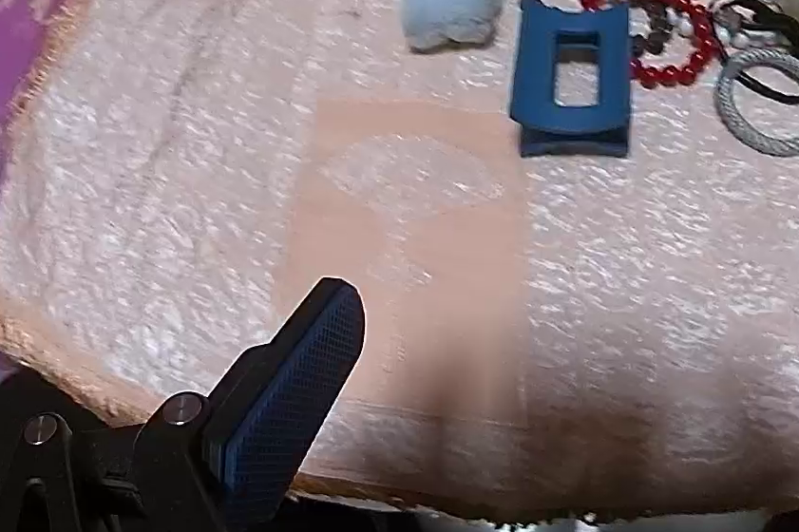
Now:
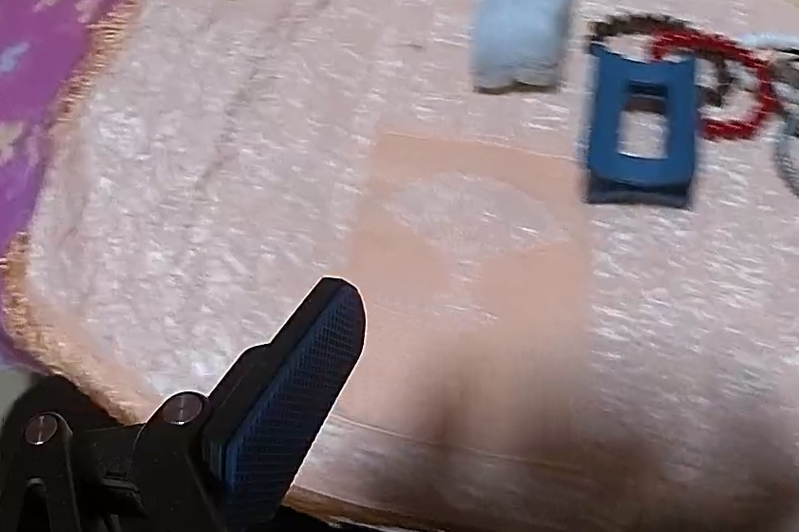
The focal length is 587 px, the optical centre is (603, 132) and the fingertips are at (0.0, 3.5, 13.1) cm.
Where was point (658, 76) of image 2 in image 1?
[590, 25]
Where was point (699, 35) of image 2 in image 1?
out of view
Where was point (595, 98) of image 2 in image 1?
[528, 51]
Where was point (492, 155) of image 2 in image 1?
[428, 114]
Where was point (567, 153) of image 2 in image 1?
[502, 107]
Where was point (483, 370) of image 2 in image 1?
[423, 331]
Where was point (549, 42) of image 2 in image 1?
out of view
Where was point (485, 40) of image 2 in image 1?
[416, 0]
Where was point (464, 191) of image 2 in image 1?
[400, 152]
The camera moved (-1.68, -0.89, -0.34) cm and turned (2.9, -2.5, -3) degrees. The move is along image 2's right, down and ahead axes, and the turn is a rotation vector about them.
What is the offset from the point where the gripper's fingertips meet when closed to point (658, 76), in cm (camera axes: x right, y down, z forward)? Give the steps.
In image 1: (590, 25)
Lens distortion: small
Corrected for the turn = (590, 25) rotated by (-2.9, 2.5, 3) degrees = (620, 56)
Parallax in x = 620 - 658 = -38 px
Pixels from centre = 620 - 603 = 17 px
Depth = (focal length × move right - pixels from centre × move ahead) / parallax = (587 × (-1.68) - 17 × (-0.34)) / (-38) = (-986.16 - (-5.78)) / (-38) = -980.38 / (-38) = 25.8 cm
Right of the camera = (x - centre x) × depth / focal length = (658 - 603) × 25.8 / 587 = 2.4 cm
Down from the camera = (y - centre y) × depth / focal length = (76 - 132) × 25.8 / 587 = -2.5 cm
From the fingertips = (right, down, depth) - fingertips = (2.4, -2.5, 25.8) - (0.0, 3.5, 13.1) = (2.4, -6.0, 12.7) cm
If I closed now, would that point be between the fingertips? no
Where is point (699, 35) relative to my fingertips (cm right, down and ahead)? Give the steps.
In image 1: out of view, so can't triangulate
Depth by eye ≈ 30.3 cm
Right of the camera ≈ 5.1 cm
Down from the camera ≈ -5.1 cm
From the fingertips = (right, down, depth) - fingertips = (5.1, -5.1, 30.3) - (0.0, 3.5, 13.1) = (5.1, -8.6, 17.2) cm
If I closed now, would that point be between the fingertips? no
